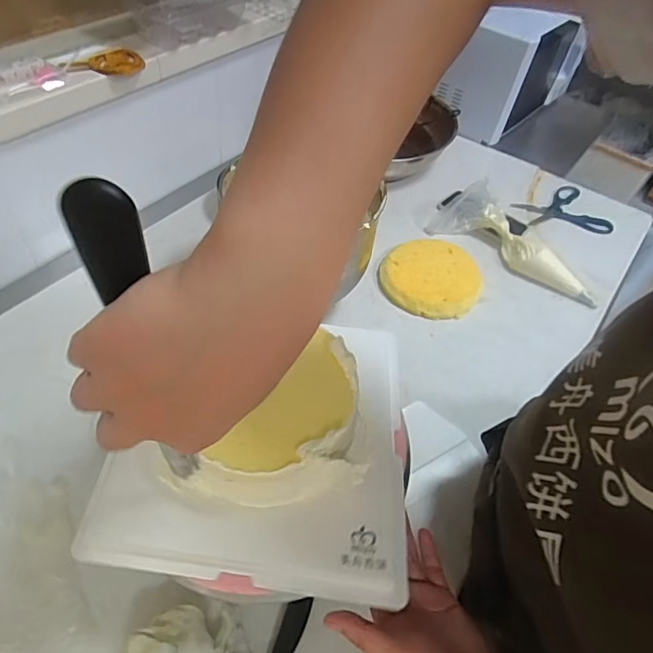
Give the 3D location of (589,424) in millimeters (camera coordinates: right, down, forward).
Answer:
(169, 61, 337)

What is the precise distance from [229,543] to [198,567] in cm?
3.1

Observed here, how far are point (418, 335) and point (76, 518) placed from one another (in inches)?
20.65

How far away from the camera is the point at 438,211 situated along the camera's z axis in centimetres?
97.0

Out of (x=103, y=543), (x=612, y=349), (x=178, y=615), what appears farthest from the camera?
(x=178, y=615)

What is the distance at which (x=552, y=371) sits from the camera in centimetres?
75.6

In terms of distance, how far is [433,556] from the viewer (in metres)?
0.500

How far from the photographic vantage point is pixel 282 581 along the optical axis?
1.360 feet

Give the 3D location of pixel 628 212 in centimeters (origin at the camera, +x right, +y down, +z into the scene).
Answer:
(61.7, -24.3, 103.1)

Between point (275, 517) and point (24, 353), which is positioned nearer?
point (275, 517)

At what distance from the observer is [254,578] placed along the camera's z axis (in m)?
0.415

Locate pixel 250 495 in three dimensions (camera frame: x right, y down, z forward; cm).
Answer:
(-6.9, 14.5, 43.6)

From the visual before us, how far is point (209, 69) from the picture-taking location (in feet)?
2.777

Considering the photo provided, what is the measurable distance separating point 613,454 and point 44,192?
0.831m

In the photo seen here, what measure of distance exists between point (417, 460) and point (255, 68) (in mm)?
807

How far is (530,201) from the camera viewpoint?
1052 mm

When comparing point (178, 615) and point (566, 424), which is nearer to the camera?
point (566, 424)

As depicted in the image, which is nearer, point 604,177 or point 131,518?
point 131,518

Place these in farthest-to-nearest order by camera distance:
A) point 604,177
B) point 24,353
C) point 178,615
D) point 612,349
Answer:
point 604,177 > point 24,353 > point 178,615 > point 612,349

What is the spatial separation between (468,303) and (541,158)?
3.098 ft

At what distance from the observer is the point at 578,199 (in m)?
1.046

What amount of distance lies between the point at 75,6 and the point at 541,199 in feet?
3.207

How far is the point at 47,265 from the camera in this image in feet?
2.654
